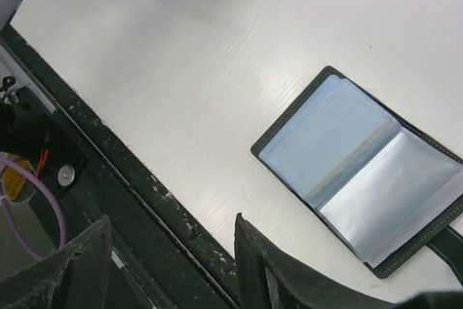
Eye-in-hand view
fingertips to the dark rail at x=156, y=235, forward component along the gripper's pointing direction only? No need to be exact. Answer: 139 mm
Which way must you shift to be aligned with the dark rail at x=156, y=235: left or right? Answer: left
